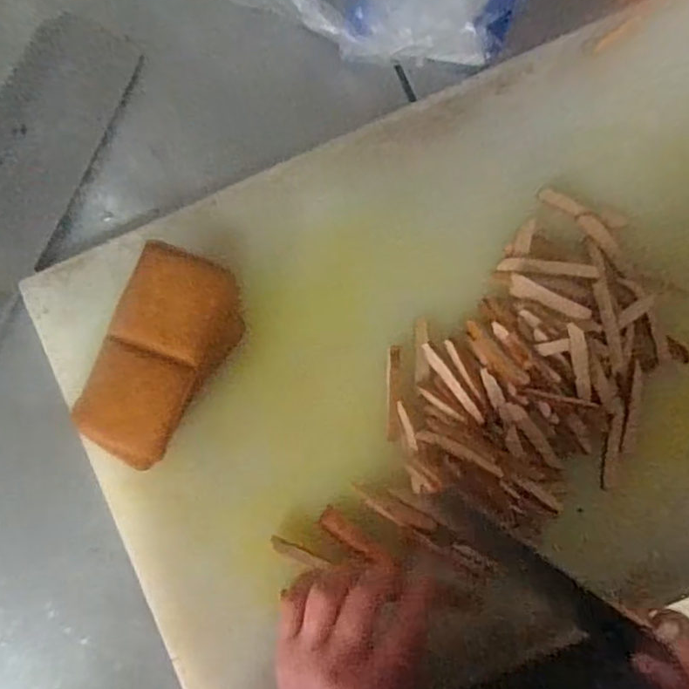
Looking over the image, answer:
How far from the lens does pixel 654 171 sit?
443mm

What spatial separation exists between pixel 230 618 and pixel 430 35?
0.414 m

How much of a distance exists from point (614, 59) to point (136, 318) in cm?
36.4

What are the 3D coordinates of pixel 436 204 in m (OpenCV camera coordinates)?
(0.061, -0.094, 0.436)

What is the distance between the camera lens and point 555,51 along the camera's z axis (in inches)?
17.73

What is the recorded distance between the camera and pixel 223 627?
1.320 feet

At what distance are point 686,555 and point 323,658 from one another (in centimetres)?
25.1

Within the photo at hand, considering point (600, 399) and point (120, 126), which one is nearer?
point (600, 399)

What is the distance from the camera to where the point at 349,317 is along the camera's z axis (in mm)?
422

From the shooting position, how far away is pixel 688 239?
1.432 feet

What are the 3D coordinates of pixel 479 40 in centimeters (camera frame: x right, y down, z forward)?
(9.0, -20.7, 44.7)

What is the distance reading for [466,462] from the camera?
0.392m

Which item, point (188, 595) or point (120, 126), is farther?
point (120, 126)

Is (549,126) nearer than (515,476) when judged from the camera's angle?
No

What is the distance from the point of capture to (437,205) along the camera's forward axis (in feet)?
1.430

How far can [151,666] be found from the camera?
43.6 centimetres

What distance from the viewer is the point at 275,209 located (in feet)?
1.412

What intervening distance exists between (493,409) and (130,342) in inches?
9.08

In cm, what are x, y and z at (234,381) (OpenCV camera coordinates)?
(-7.5, 2.6, 40.9)

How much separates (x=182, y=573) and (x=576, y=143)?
0.399 m

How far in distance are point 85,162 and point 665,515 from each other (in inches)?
18.55
